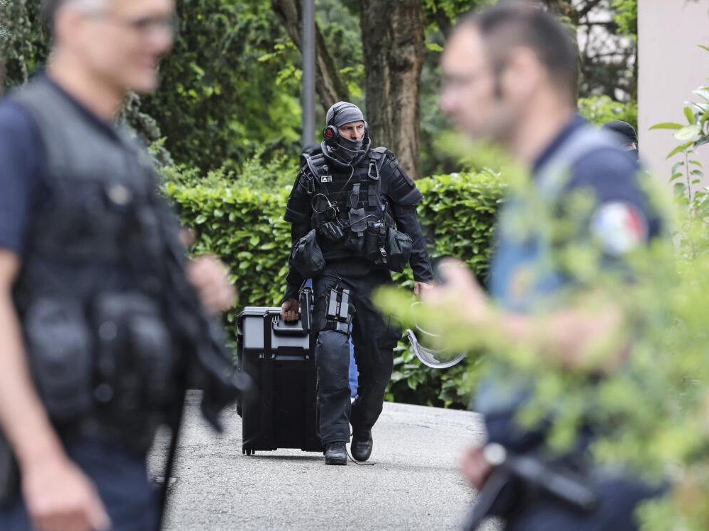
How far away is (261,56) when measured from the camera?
5911 cm

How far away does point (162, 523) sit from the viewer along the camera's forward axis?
6227 millimetres

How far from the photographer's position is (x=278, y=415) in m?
18.0

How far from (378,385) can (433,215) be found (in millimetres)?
8864

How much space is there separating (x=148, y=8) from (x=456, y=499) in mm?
10219

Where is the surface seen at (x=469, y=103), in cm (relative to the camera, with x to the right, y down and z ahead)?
(23, -32, 540)

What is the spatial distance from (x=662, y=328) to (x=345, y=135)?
531 inches

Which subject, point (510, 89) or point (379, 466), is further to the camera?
point (379, 466)

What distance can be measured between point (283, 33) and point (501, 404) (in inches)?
2151

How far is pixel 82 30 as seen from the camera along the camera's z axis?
5445 mm

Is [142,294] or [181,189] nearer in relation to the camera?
[142,294]

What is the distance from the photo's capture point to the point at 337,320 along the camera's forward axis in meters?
17.4

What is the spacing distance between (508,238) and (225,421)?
55.0 feet

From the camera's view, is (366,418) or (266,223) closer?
(366,418)

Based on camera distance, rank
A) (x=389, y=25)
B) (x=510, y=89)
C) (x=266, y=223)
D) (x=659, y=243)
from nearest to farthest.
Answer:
(x=659, y=243) < (x=510, y=89) < (x=266, y=223) < (x=389, y=25)

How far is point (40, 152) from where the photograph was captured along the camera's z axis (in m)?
5.29

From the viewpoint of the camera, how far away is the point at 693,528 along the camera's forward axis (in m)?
4.15

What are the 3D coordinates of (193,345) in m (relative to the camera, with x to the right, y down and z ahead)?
(-0.34, 0.17, 5.79)

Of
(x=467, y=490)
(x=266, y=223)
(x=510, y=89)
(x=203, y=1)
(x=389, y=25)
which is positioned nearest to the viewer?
(x=510, y=89)

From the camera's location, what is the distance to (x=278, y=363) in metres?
18.2

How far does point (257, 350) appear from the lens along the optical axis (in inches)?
721

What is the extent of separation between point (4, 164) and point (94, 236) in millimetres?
266

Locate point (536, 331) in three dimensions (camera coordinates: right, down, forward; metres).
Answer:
(0.28, 0.10, 4.24)
